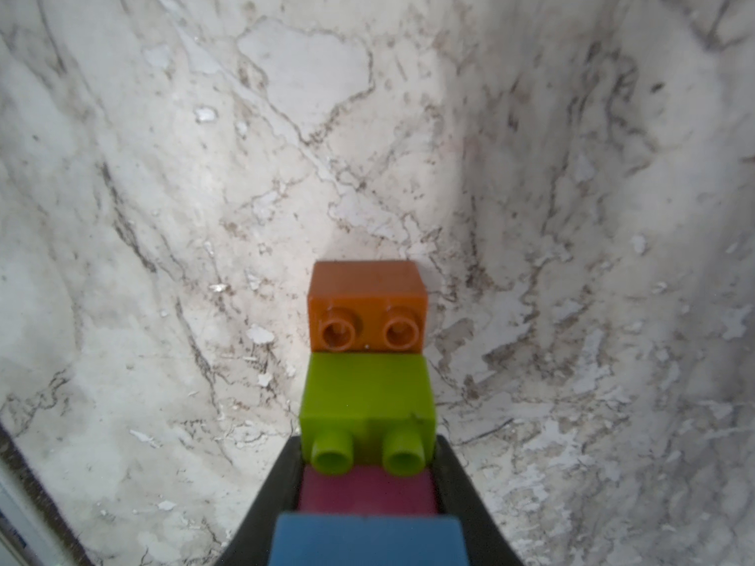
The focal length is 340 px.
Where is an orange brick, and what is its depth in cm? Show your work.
Pixel: (366, 297)
Edge pixels: (307, 305), (426, 307)
Span in the image = √((426 − 307)² + (307 − 305)²) = 119 px
Real span ≈ 3.0 cm
Distance from the camera = focal length × real span / span in the image = 340 × 3.0 / 119 = 8.6 cm
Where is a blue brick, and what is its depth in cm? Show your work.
Pixel: (313, 539)
Edge pixels: (273, 540), (463, 540)
Span in the image = 463 − 273 = 190 px
Real span ≈ 3.1 cm
Distance from the camera = focal length × real span / span in the image = 340 × 3.1 / 190 = 5.5 cm
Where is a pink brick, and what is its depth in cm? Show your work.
Pixel: (366, 490)
Edge pixels: (301, 487), (434, 492)
Span in the image = √((434 − 301)² + (492 − 487)²) = 133 px
Real span ≈ 2.9 cm
Distance from the camera = focal length × real span / span in the image = 340 × 2.9 / 133 = 7.4 cm
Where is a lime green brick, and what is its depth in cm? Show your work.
Pixel: (366, 415)
Edge pixels: (300, 412), (435, 415)
Span in the image = √((435 − 300)² + (415 − 412)²) = 135 px
Real span ≈ 2.9 cm
Distance from the camera = focal length × real span / span in the image = 340 × 2.9 / 135 = 7.3 cm
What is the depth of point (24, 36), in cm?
7.5
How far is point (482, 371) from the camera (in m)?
0.13
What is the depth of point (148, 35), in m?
0.08
